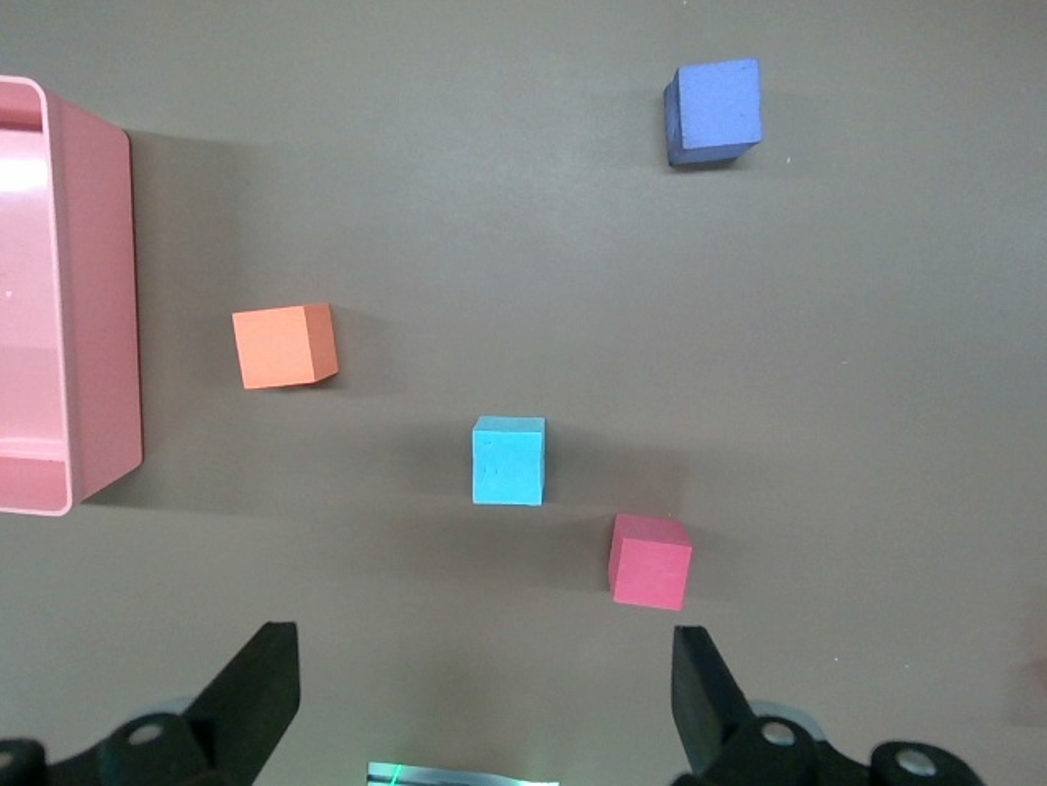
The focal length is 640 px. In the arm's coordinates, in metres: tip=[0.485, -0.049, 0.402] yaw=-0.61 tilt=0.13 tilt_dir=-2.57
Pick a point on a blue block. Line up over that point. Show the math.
Blue block: pixel (714, 123)
Where the gripper would land: (538, 376)
Error right in the picture: about 0.135 m
Error up in the picture: about 0.197 m
Picture right, in the arm's axes = (cos(yaw), sin(yaw)) = (cos(-0.61), sin(-0.61)) = (0.820, -0.573)
Picture up, in the arm's axes = (-sin(yaw), cos(yaw)) = (0.573, 0.820)
Move = error right * picture right + error up * picture up = 0.135 * (0.820, -0.573) + 0.197 * (0.573, 0.820) = (0.224, 0.084) m
Goal = tip + move = (0.485, -0.049) + (0.224, 0.084) = (0.709, 0.035) m
Length of the move = sqrt(0.224^2 + 0.084^2) = 0.239 m
Already lined up (within 0.02 m)? 0.239 >= 0.02, so no
